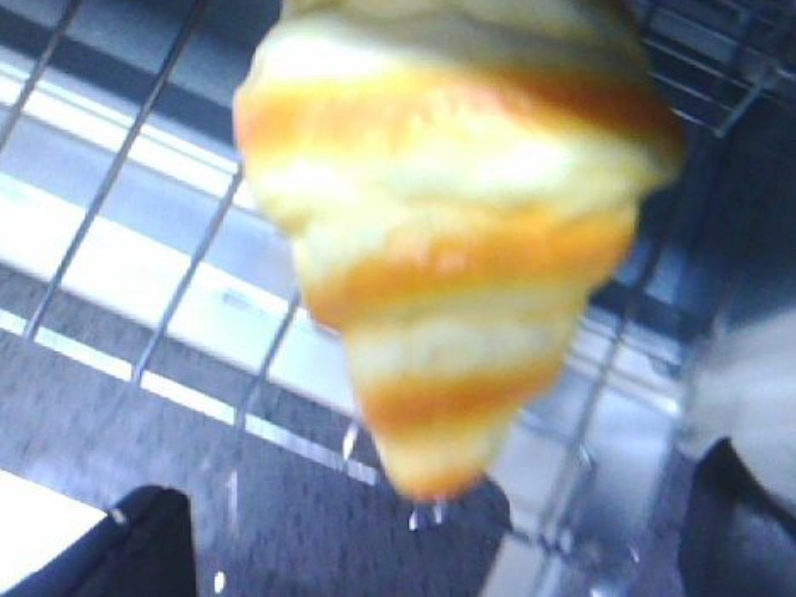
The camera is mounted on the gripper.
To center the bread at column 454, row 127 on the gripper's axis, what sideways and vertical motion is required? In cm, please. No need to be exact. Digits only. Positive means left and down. (0, -5)
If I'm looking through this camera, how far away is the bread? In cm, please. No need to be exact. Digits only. 14
